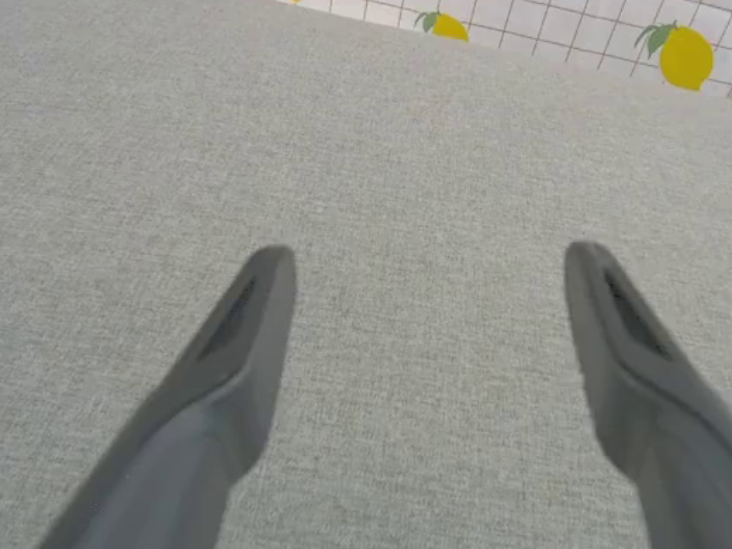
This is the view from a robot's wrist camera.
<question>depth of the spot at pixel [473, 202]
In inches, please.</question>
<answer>About 11.6 in</answer>
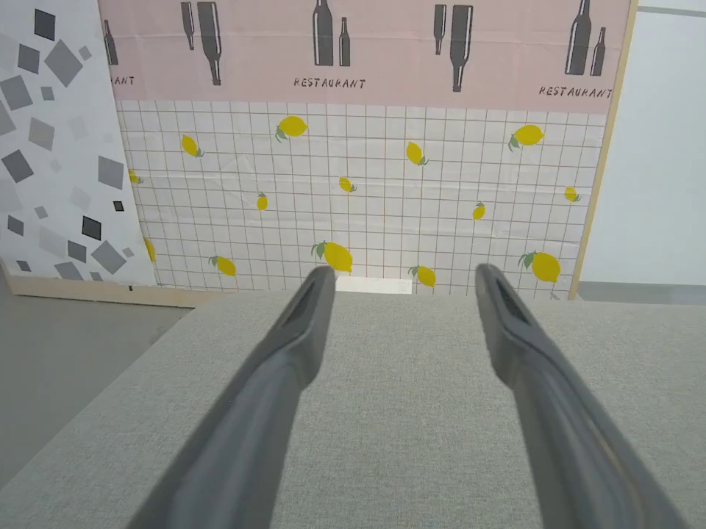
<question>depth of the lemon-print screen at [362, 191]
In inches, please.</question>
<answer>About 36.8 in</answer>
